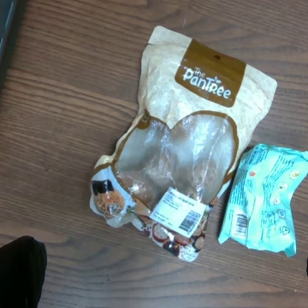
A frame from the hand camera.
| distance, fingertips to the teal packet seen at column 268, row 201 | 23 centimeters |
